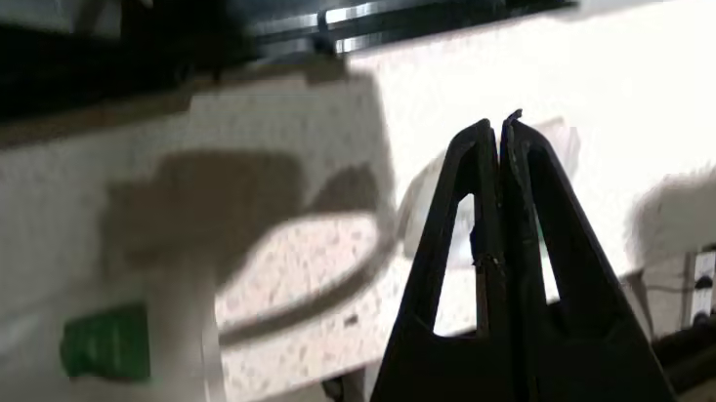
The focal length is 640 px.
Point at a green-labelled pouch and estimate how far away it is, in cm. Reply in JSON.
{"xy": [112, 361], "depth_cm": 22.3}
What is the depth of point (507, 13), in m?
0.211
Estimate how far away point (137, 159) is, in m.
0.234
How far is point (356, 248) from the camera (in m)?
0.270
